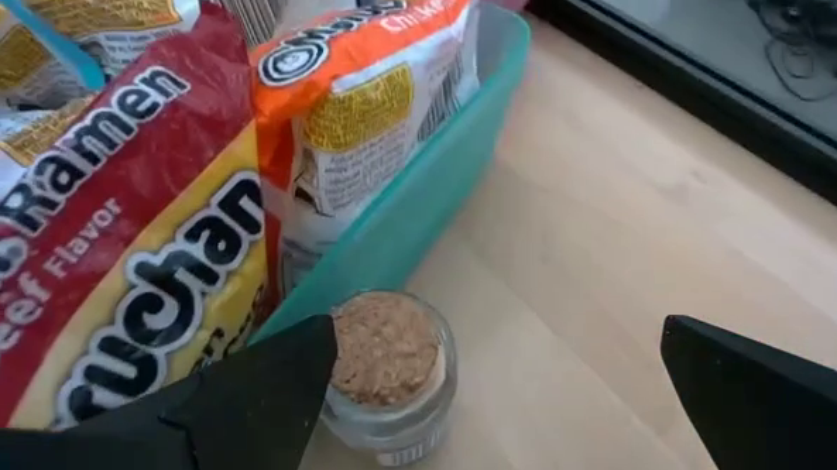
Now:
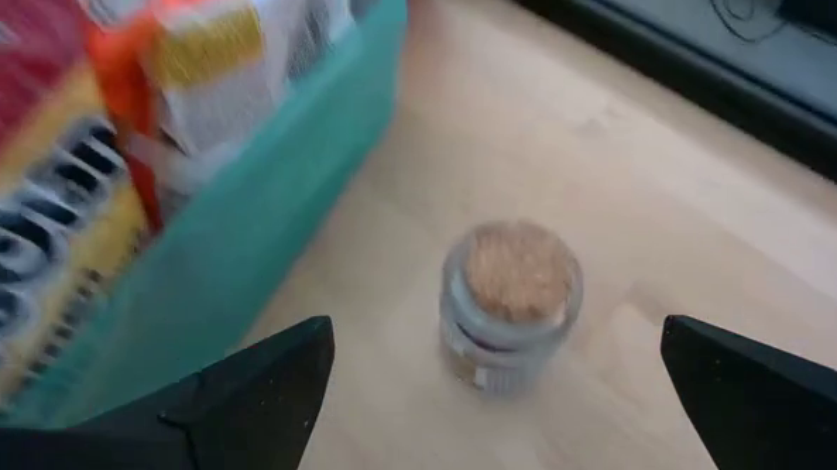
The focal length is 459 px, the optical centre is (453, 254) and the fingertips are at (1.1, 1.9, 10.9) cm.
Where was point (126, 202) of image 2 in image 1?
[259, 259]
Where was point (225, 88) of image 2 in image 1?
[368, 148]
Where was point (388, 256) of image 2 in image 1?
[472, 308]
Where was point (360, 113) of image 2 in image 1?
[466, 169]
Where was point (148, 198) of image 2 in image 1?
[272, 253]
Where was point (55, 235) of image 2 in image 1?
[195, 292]
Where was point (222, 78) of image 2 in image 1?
[368, 138]
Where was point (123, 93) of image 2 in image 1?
[277, 151]
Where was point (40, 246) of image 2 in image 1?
[180, 304]
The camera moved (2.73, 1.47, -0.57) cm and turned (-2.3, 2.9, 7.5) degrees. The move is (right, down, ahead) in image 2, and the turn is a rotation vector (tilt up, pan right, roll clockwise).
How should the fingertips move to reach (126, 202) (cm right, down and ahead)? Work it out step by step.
In image 1: (259, 259)
Lens distortion: small
Corrected for the turn = (259, 259) rotated by (2.3, -2.9, -7.5) degrees = (232, 268)
Parallax in x = 232 - 126 = 106 px
Pixels from centre = 232 - 453 = -221 px
Depth = (focal length * move right - pixels from centre * move ahead) / parallax = (459 * 2.73 - (-221) * (-0.57)) / 106 = (1253.07 - 125.97) / 106 = 1127.1 / 106 = 10.6 cm
Right of the camera = (x - centre x) * depth / focal length = (126 - 453) * 10.6 / 459 = -7.6 cm
Down from the camera = (y - centre y) * depth / focal length = (202 - 254) * 10.6 / 459 = -1.2 cm
Offset = (right, down, depth) - fingertips = (-7.6, -1.2, 10.6) - (1.1, 1.9, 10.9) = (-8.7, -3.1, -0.3) cm
Is that point where the fingertips would close? no
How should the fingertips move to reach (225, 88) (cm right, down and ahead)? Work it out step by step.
In image 1: (368, 148)
Lens distortion: small
Corrected for the turn = (368, 148) rotated by (2.3, -2.9, -7.5) degrees = (328, 141)
Parallax in x = 328 - 225 = 103 px
Pixels from centre = 328 - 453 = -125 px
Depth = (focal length * move right - pixels from centre * move ahead) / parallax = (459 * 2.73 - (-125) * (-0.57)) / 103 = (1253.07 - 71.25) / 103 = 1181.82 / 103 = 11.5 cm
Right of the camera = (x - centre x) * depth / focal length = (225 - 453) * 11.5 / 459 = -5.7 cm
Down from the camera = (y - centre y) * depth / focal length = (88 - 254) * 11.5 / 459 = -4.2 cm
Offset = (right, down, depth) - fingertips = (-5.7, -4.2, 11.5) - (1.1, 1.9, 10.9) = (-6.8, -6.1, 0.6) cm
Is that point where the fingertips would close? no
